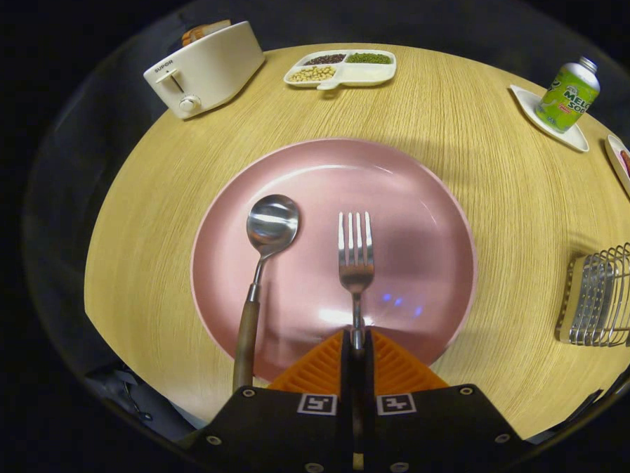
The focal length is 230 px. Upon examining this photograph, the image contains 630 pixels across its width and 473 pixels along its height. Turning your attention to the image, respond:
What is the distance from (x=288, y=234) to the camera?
17.4 cm

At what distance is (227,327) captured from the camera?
0.499 ft

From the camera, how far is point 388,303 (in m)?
0.148

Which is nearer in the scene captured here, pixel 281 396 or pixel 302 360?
pixel 281 396

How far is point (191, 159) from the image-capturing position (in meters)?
0.256

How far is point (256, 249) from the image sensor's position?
7.16 inches

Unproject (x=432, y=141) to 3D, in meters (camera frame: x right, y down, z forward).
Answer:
(0.113, -0.113, 0.192)

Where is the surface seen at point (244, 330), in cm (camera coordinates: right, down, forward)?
(-4.8, 6.8, 13.3)

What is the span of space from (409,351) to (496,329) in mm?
78

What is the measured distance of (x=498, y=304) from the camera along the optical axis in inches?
5.15

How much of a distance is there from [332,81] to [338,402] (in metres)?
0.338

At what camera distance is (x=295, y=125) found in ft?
0.772

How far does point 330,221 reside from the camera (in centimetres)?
17.7

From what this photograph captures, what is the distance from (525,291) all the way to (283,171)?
24.0 centimetres

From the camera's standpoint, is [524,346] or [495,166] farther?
[495,166]

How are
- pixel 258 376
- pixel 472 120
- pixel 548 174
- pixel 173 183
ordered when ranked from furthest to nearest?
pixel 173 183 > pixel 472 120 > pixel 548 174 > pixel 258 376

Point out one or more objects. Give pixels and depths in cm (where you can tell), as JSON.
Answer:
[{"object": "pink plate", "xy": [395, 183], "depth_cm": 16.9}, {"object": "tabletop", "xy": [507, 204], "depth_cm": 15.4}, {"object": "wire cutlery holder", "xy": [609, 295]}, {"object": "spoon", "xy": [258, 274], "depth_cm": 16.5}, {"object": "fork", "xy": [356, 260], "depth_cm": 16.0}]

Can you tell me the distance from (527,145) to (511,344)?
257 mm
